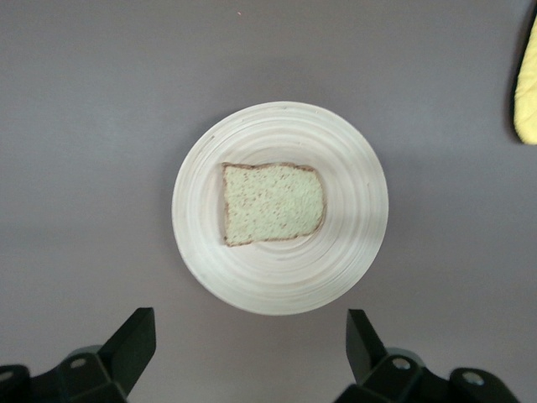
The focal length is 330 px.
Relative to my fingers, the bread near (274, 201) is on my right.
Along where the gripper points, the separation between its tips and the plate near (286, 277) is 32 cm.
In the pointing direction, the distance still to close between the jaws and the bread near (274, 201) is 30 cm.
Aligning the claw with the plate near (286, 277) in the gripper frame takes 3 cm to the right and 7 cm down.
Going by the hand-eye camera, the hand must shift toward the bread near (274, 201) up.
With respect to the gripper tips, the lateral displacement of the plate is 3 cm to the right.
